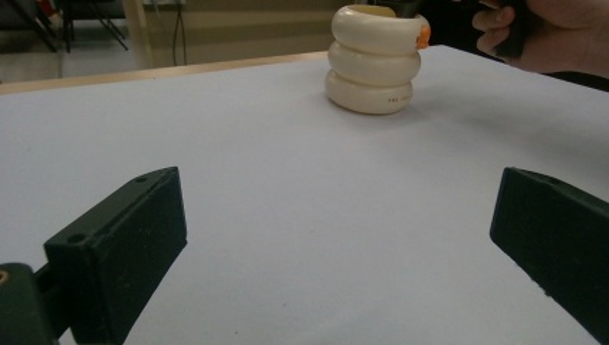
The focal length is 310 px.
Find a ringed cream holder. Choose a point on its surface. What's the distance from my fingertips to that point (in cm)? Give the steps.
Where the fingertips would meet: at (331, 193), depth ≈ 11.4 cm
Ringed cream holder: at (372, 53), depth ≈ 31.1 cm
Forward = object depth - fingertip depth = 31.1 - 11.4 = 19.7 cm
Right of the fingertips ≈ 5.9 cm
Down from the fingertips ≈ -12.6 cm
Straight-line distance = √(forward² + right² + down²) = √(19.7² + 5.9² + (-12.6)²) = 24.1 cm
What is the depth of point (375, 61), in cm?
31.3
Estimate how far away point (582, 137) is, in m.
0.349
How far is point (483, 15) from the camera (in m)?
0.330
